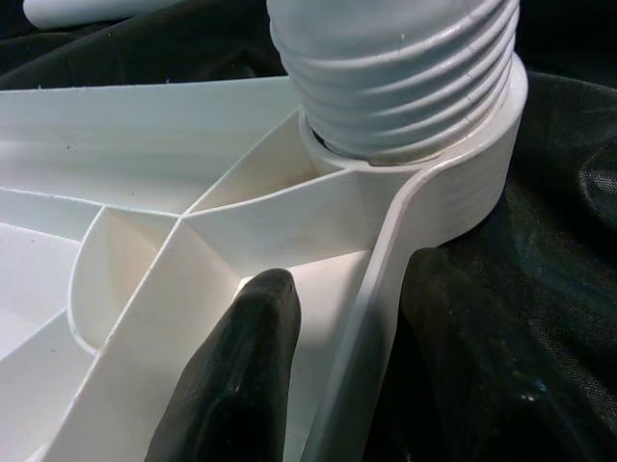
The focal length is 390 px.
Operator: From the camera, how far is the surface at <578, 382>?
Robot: 9 centimetres
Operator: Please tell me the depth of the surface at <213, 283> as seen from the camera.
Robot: 14 centimetres
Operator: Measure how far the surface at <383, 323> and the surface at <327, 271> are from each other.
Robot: 5 centimetres
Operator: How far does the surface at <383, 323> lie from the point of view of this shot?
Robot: 9 centimetres
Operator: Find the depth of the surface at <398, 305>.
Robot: 10 centimetres
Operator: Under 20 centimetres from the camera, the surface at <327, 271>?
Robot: Yes
